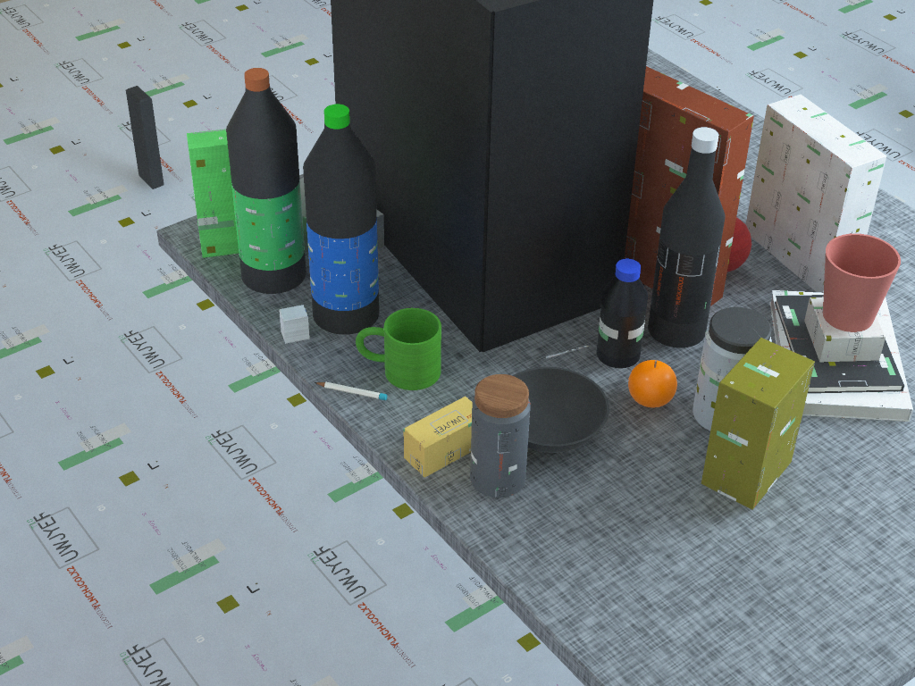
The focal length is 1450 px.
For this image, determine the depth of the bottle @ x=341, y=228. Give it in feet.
5.8 feet

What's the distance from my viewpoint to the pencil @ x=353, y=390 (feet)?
5.9 feet

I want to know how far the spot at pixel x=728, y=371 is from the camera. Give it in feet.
5.5 feet

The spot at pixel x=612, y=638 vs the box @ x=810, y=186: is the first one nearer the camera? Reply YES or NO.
YES

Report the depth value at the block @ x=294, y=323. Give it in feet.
6.1 feet

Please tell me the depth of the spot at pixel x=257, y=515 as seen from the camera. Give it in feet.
8.9 feet

